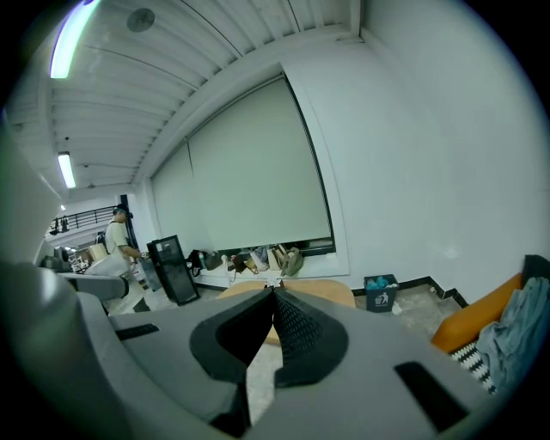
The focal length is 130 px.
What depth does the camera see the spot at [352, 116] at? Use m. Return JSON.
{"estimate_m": 0.829}
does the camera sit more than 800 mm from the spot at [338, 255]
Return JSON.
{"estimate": true}
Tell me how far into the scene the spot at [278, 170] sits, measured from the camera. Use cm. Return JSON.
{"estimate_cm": 135.8}
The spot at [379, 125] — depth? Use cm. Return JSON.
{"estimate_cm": 76.2}
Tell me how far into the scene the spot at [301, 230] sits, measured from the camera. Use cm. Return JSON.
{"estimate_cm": 139.2}
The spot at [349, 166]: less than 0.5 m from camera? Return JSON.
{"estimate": false}
